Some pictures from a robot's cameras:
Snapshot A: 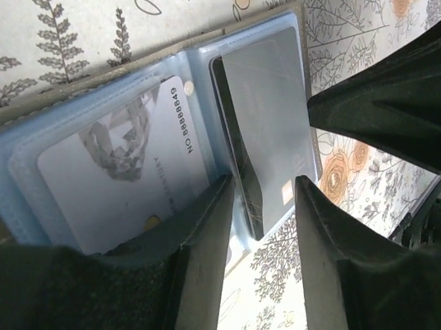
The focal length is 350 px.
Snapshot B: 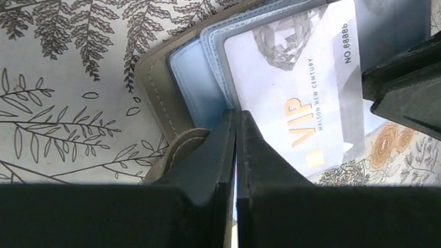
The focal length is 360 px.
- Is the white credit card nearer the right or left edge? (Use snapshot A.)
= left
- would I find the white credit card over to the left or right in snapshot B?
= right
